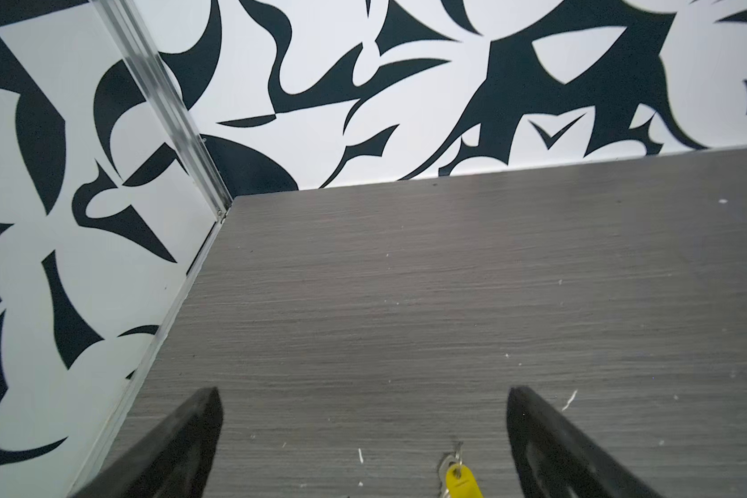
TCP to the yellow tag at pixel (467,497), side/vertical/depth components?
Right: 82 millimeters, down: 181 millimeters and forward: 57 millimeters
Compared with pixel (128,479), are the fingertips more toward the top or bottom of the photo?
Top
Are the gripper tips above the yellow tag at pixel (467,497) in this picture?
Yes
